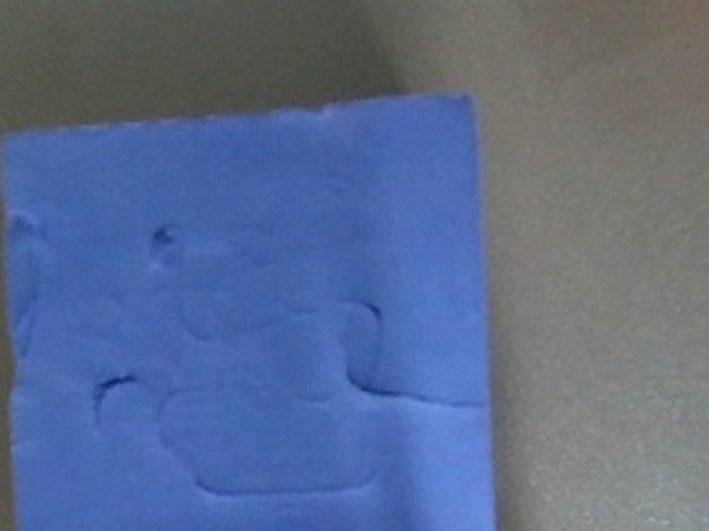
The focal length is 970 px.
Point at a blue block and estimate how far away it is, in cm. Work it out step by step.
Position in the image: (250, 405)
Endpoints: (16, 376), (485, 357)
Apparent size = sqrt((485 - 16)^2 + (376 - 357)^2) = 469 px
Real size: about 5.5 cm
Distance = focal length * real size / apparent size = 970 * 5.5 / 469 = 11.4 cm
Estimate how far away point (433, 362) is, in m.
0.110
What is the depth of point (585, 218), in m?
0.165
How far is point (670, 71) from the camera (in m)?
0.163
